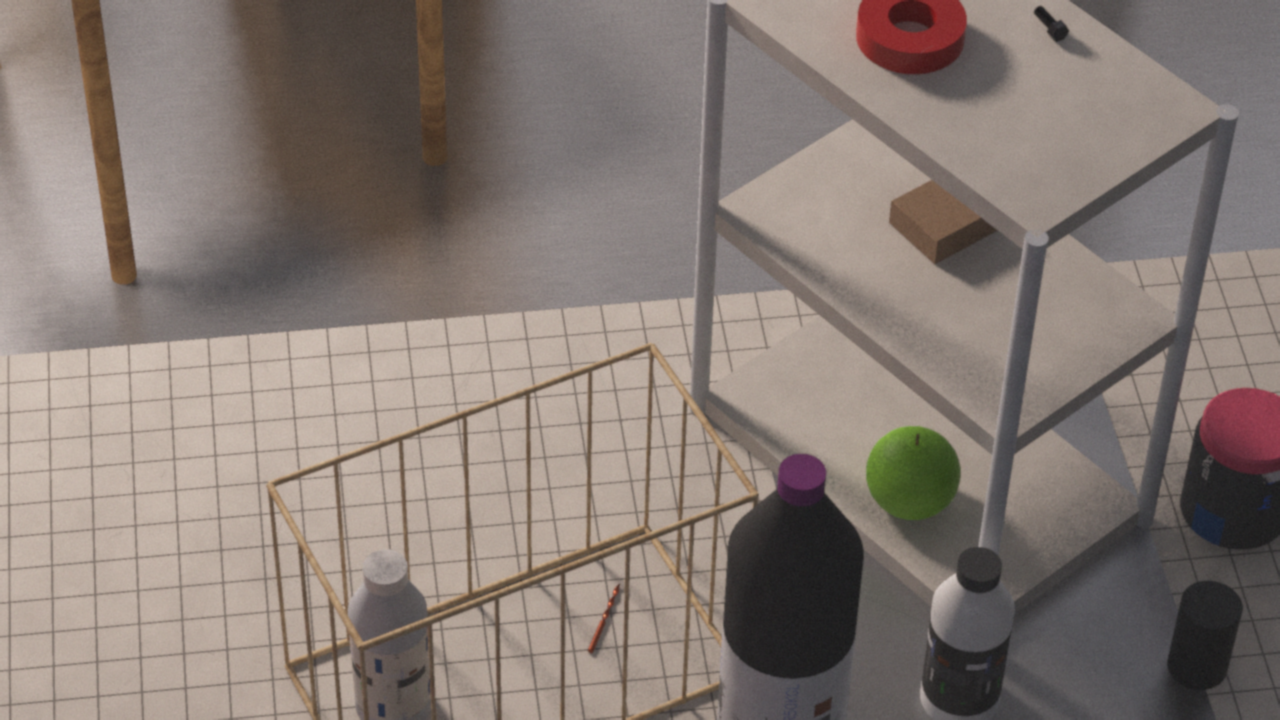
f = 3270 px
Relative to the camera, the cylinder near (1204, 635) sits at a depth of 2.27 meters.
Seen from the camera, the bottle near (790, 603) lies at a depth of 2.07 meters.
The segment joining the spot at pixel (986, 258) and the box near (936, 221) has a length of 0.05 meters.
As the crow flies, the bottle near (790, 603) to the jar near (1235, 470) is 0.44 meters.
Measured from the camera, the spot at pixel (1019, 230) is 2.05 meters away.
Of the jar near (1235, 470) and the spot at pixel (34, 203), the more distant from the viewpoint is the spot at pixel (34, 203).
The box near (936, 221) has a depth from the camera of 2.29 meters.
